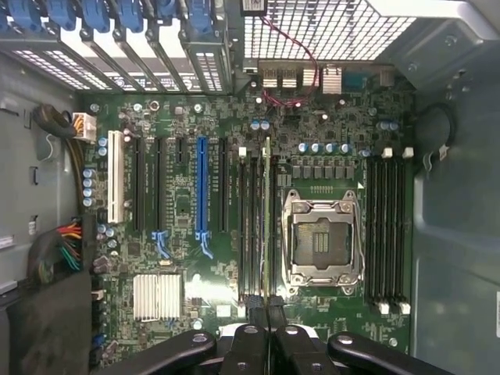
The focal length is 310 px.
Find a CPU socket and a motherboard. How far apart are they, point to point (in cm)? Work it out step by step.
CPU socket: pixel (322, 233), depth ≈ 29.9 cm
Motherboard: pixel (226, 199), depth ≈ 29.8 cm
Difference in the image plane ≈ 9.8 cm
Depth difference = 29.9 - 29.8 = 0.1 cm
Straight-line distance = √(difference in the image plane² + depth difference²) = √(9.8² + 0.1²) = 9.8 cm
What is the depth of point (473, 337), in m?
0.225
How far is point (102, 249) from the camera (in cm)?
29.9
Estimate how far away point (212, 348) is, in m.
0.088
